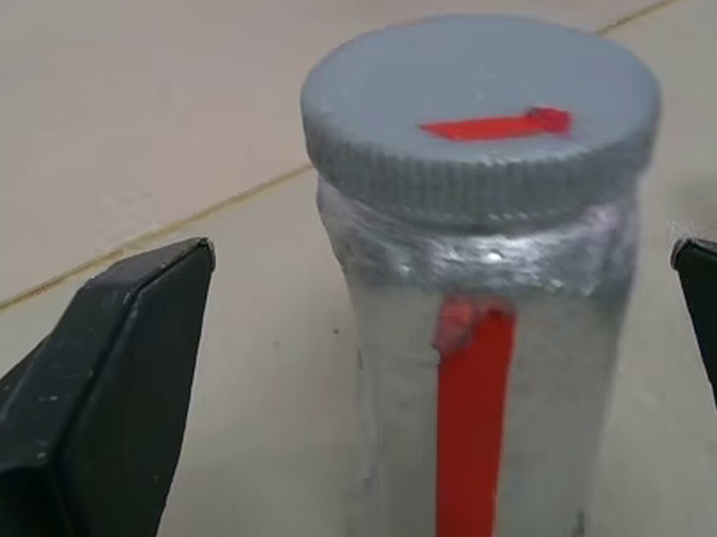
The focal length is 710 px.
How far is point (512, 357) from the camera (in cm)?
9.1
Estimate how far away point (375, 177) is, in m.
0.081
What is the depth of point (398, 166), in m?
0.078
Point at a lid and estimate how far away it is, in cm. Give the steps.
Position in the image: (482, 118)
Edge pixels: (304, 120), (655, 120)
Size in pixels = 655 - 304 = 351 px
Real size ≈ 4.4 cm
Distance from the camera = focal length · real size / size in pixels = 710 · 4.4 / 351 = 8.9 cm
